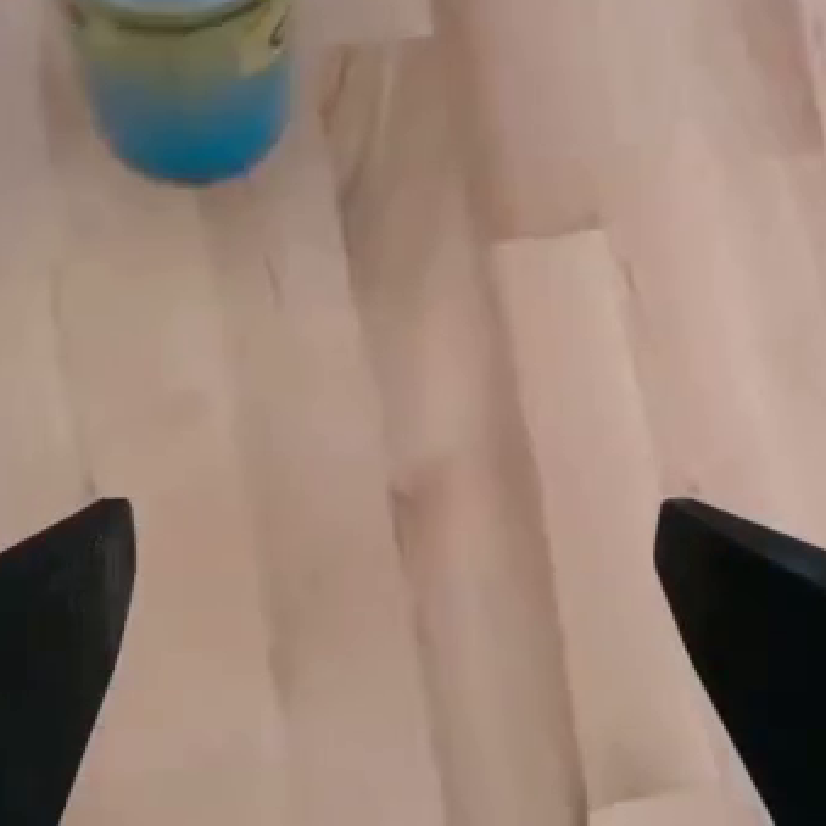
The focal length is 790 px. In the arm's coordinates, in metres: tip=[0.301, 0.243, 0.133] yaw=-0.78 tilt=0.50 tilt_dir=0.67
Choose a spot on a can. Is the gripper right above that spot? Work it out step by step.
Can: pixel (179, 10)
Going straight down, the gripper lands at: (335, 515)
Offset right in the picture ≈ -0.040 m
Offset up in the picture ≈ 0.111 m
Picture right, in the arm's axes = (cos(yaw), sin(yaw)) = (cos(-0.78), sin(-0.78)) = (0.711, -0.703)
Picture up, in the arm's axes = (-sin(yaw), cos(yaw)) = (0.703, 0.711)
Move = offset right × picture right + offset up × picture up = -0.040 × (0.711, -0.703) + 0.111 × (0.703, 0.711) = (0.050, 0.107) m
New position = tip + move = (0.301, 0.243) + (0.050, 0.107) = (0.351, 0.350) m
Length of the move = √(0.050² + 0.107²) = 0.118 m
Lined up (within 0.02 m)? 0.118 ≥ 0.02, so no
